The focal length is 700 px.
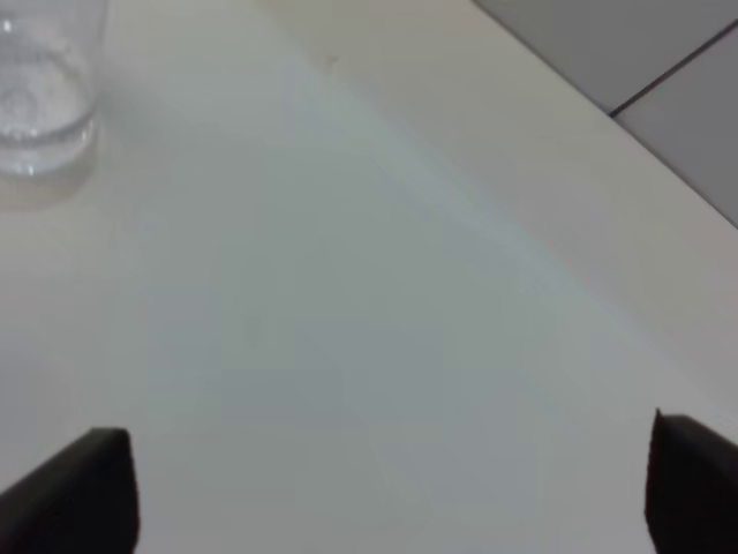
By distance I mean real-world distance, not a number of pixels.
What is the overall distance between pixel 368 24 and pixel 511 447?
0.250 metres

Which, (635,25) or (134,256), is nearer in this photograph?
(134,256)

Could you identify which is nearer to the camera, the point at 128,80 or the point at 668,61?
the point at 128,80

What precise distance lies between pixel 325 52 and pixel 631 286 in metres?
0.231

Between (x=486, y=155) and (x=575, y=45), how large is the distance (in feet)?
0.446

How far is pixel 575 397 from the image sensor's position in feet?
1.303

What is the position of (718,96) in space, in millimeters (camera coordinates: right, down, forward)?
(233, -122, 475)

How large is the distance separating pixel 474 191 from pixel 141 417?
220mm

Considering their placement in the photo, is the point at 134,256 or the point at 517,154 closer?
the point at 134,256

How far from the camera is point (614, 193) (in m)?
0.454

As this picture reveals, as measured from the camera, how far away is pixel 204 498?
30.0cm

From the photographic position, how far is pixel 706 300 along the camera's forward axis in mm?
459

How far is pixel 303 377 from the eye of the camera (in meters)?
0.333

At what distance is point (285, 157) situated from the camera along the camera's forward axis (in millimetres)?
363

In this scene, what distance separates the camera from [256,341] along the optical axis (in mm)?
329

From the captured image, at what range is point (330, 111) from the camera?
38.2 centimetres

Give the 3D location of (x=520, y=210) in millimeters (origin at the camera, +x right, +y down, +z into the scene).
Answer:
(88, -40, 417)

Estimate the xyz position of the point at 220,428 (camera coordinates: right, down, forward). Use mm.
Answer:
(-66, 66, 311)

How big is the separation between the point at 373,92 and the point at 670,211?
0.219 metres

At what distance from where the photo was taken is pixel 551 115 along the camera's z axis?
452 mm

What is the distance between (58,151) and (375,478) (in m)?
0.206
